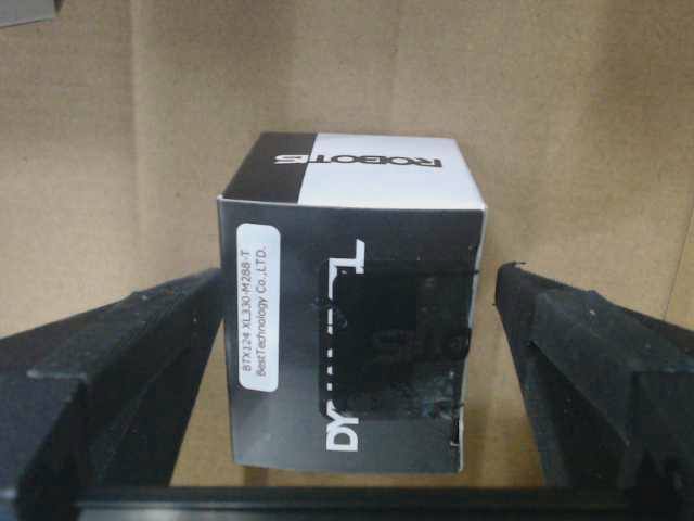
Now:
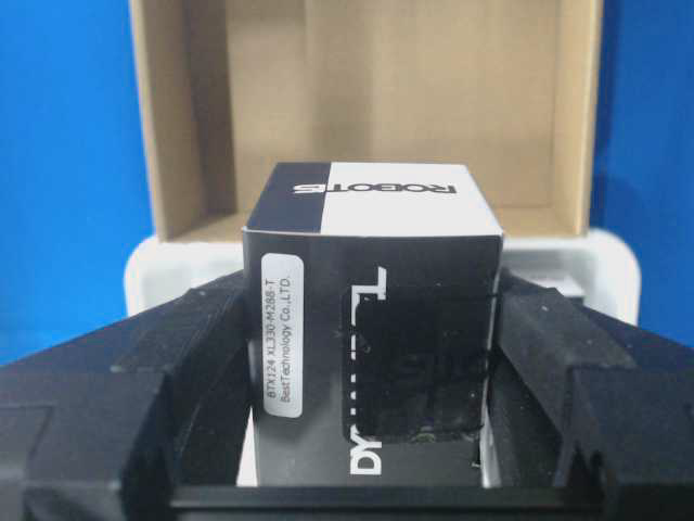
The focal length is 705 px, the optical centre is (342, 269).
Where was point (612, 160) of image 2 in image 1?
out of view
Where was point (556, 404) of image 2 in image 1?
on the gripper
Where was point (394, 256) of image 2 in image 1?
moved
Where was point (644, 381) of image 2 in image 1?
on the gripper
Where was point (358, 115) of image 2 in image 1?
hidden
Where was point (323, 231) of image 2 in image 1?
moved
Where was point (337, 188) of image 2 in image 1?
moved
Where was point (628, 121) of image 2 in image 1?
out of view
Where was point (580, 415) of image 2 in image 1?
on the gripper
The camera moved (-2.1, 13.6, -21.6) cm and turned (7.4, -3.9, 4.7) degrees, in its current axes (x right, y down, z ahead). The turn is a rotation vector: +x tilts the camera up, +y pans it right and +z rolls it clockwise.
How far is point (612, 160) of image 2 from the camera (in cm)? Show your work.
Same point in image 1: out of view, so can't triangulate
Estimated depth ~ 40.2 cm
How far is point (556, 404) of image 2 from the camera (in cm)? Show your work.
Same point in image 1: it moves with the camera, so can't triangulate
Estimated depth ~ 9.7 cm
